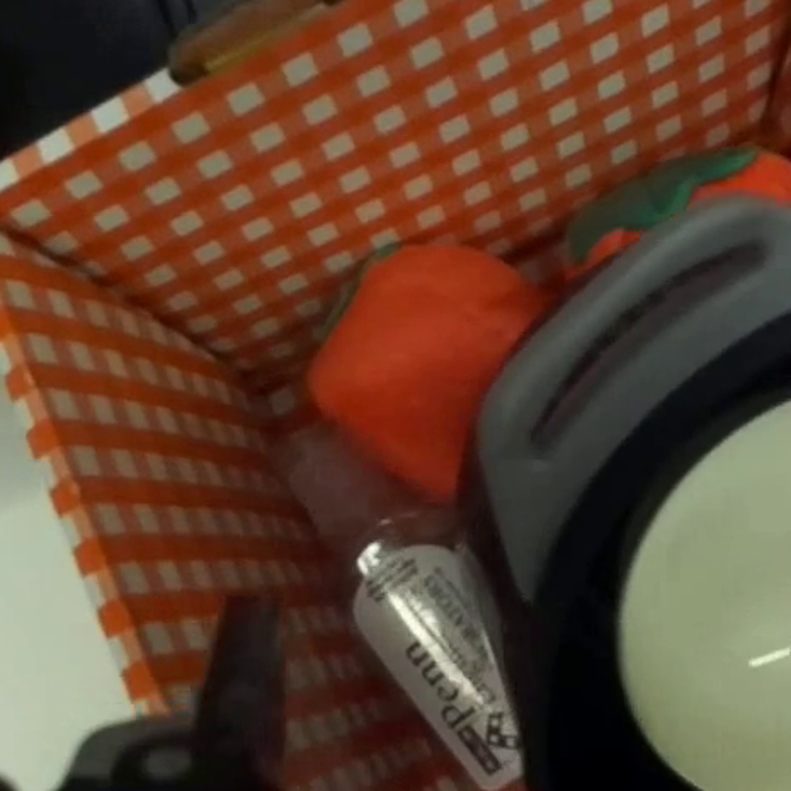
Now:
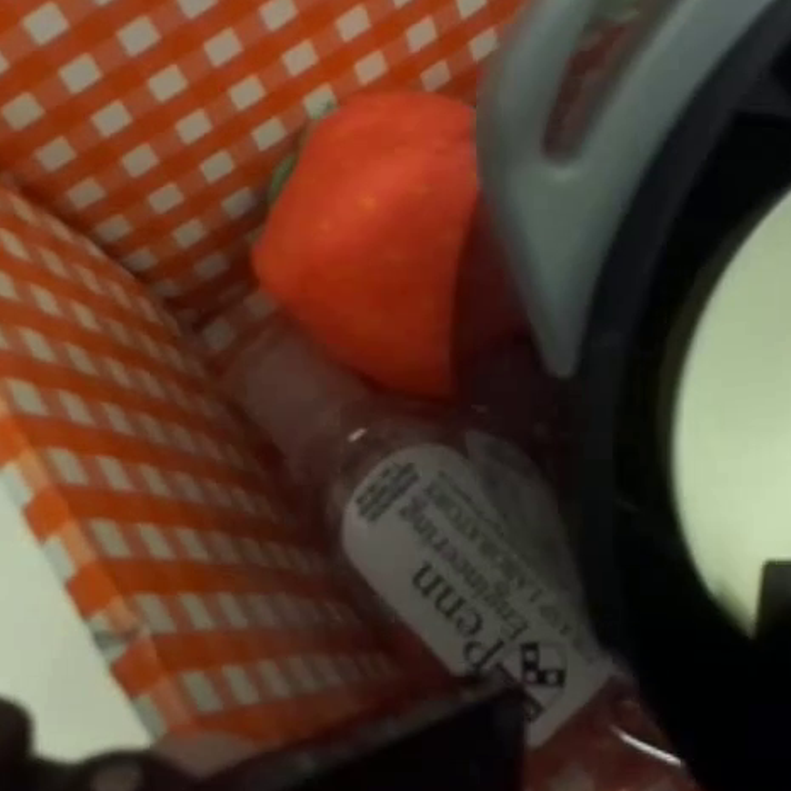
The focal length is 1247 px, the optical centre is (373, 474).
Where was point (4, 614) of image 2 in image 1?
out of view
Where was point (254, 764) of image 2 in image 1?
on the gripper
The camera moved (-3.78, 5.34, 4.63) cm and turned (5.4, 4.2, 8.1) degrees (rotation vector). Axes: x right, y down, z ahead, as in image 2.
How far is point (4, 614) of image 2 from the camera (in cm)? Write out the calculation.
In image 1: out of view, so can't triangulate
Depth: about 24.6 cm
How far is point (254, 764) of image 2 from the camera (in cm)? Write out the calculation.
In image 1: it moves with the camera, so can't triangulate
Depth: about 11.5 cm
